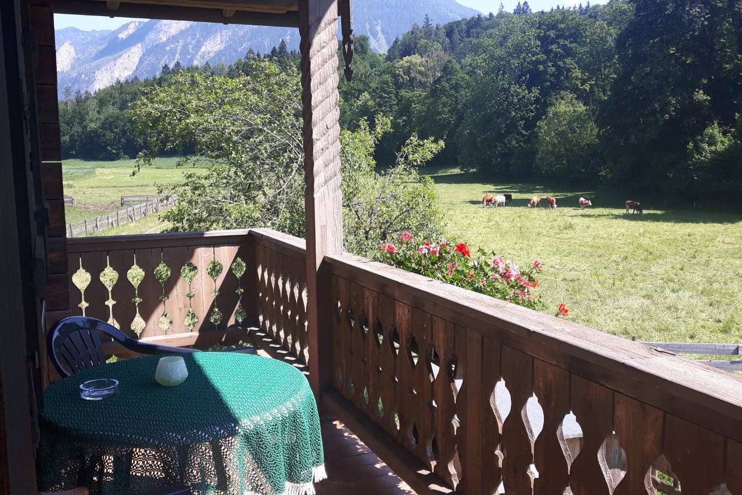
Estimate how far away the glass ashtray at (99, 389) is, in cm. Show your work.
Edge pixels: (79, 390), (118, 387)
Real size ≈ 10.8 cm
Apparent size = √((118 − 79)² + (390 − 387)²) = 39 px
Focal length ≈ 640 px
Distance from the camera = focal length × real size ÷ apparent size = 640 × 10.8 ÷ 39 = 177.2 cm
